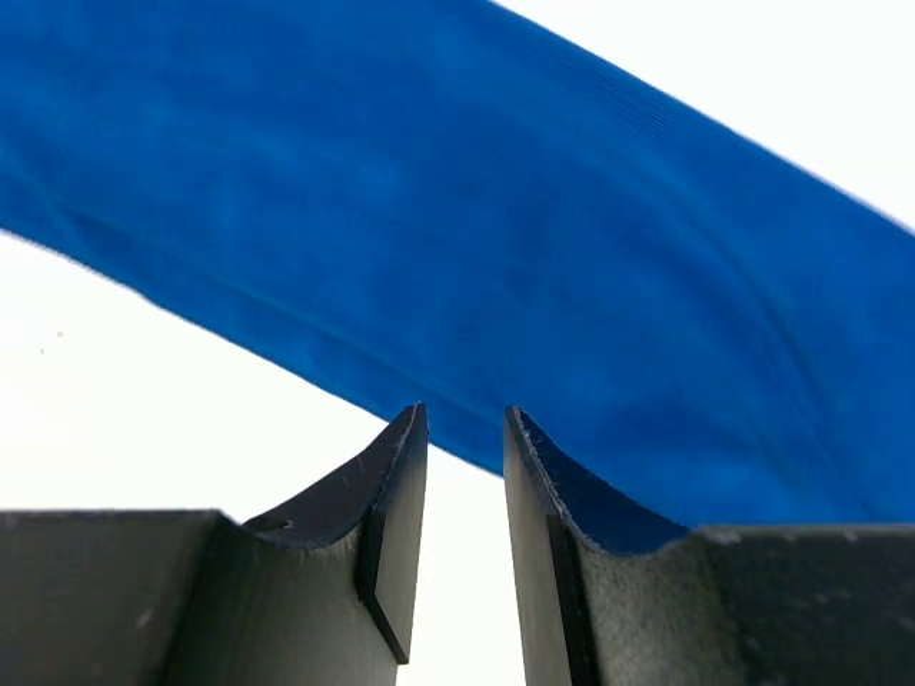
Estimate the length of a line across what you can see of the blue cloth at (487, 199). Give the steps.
Physical size ≈ 15.5 cm
Opposite edges: (381, 414), (566, 42)
Size in the image = √((566 − 381)² + (414 − 42)²) = 415 px
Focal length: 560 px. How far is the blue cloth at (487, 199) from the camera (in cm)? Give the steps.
Distance = focal length × physical size ÷ size in the image = 560 × 15.5 ÷ 415 = 20.9 cm
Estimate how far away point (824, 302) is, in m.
0.19
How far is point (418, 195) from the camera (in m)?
0.21
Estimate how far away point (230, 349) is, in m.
0.24
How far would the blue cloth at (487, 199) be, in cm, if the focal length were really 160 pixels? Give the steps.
Distance = focal length × physical size ÷ size in the image = 160 × 15.5 ÷ 415 = 6.0 cm
